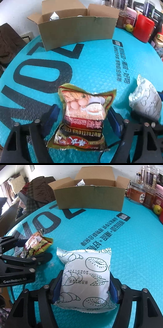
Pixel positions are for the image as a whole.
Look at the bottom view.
What's the length of the vector from the surface at x=101, y=189 to the white bread bag at x=87, y=278?
About 22.2 cm.
Report the point-to-point distance between the surface at x=64, y=230 and the surface at x=45, y=214.
About 15.5 cm.
How far back from the lens is the surface at x=77, y=243?
About 16.2 cm.
Is the surface at x=101, y=189 further away from the camera than the white bread bag at x=87, y=278?
Yep.
